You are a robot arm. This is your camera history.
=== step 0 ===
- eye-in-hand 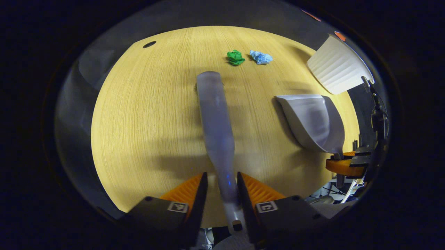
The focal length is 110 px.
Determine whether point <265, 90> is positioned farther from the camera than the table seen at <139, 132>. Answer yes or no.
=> yes
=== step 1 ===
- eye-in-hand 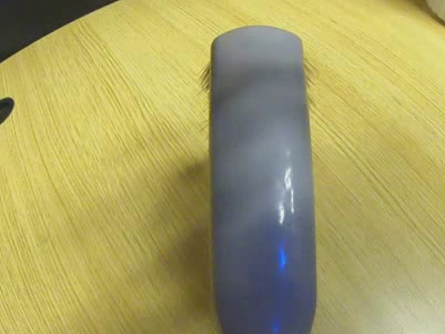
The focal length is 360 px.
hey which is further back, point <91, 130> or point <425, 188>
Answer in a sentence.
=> Point <91, 130> is the more distant one.
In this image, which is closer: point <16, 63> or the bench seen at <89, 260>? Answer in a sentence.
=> The bench seen at <89, 260> is in front.
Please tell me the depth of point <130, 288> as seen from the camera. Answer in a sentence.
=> It's roughly 17.9 centimeters from the lens.
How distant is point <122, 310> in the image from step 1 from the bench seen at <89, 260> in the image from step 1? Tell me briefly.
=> Somewhere around 3.9 centimeters.
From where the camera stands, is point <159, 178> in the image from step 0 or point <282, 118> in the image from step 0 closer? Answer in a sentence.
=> Point <159, 178> in the image from step 0 is in front.
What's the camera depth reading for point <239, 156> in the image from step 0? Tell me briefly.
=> Close to 19.2 centimeters.
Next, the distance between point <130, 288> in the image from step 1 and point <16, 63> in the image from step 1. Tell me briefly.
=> About 28.6 centimeters.
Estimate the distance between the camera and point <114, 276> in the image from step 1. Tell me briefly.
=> Looks like 18.3 centimeters.
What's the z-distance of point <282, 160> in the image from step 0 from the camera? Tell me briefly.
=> 20.0 centimeters or so.
